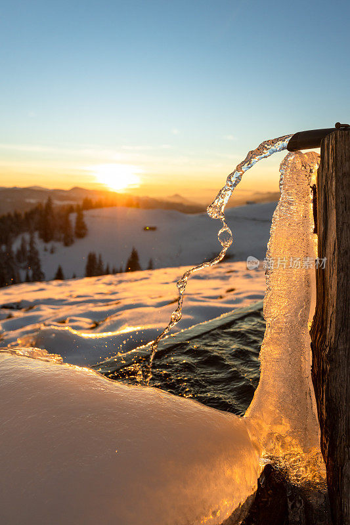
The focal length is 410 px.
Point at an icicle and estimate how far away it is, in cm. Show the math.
Location: (287, 322)
Endpoints: (295, 474), (298, 151)
Apparent size = sqrt((298 - 295)^2 + (474 - 151)^2) = 323 px
Real size: about 53.0 cm
Depth = focal length * real size / apparent size = 410 * 53.0 / 323 = 67.3 cm
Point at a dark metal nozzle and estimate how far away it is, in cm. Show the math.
Location: (312, 138)
Endpoints: (287, 147), (349, 125)
Apparent size = sqrt((349 - 287)^2 + (147 - 125)^2) = 66 px
Real size: about 10.1 cm
Depth = focal length * real size / apparent size = 410 * 10.1 / 66 = 62.7 cm
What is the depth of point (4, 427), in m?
0.538
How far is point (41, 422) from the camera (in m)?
0.547
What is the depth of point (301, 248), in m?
0.668
